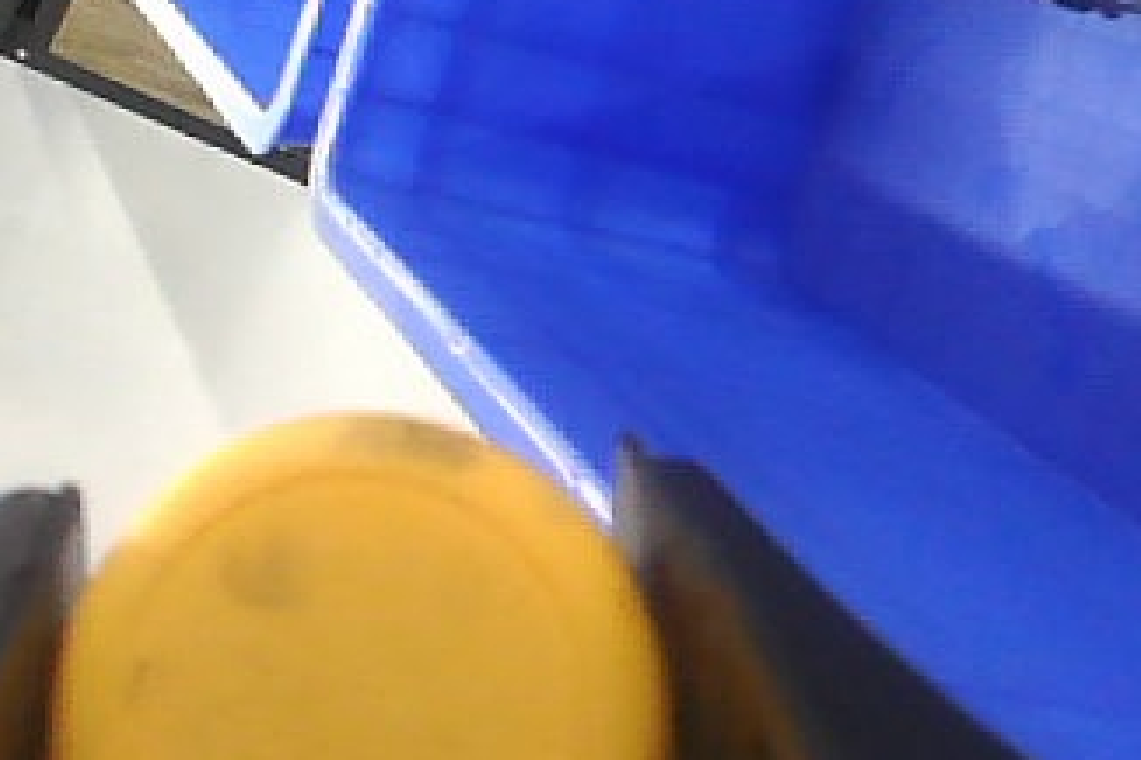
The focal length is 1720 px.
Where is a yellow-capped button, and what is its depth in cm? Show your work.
Pixel: (365, 747)
Opposite edges: (57, 714), (666, 714)
Apparent size = 666 - 57 = 609 px
True size ≈ 3.5 cm
Distance from the camera = focal length · true size / apparent size = 1720 · 3.5 / 609 = 9.9 cm
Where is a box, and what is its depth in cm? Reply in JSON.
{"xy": [1055, 337], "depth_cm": 44.7}
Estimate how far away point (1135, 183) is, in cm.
43.3
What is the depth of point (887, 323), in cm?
50.8
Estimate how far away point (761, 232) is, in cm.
56.2
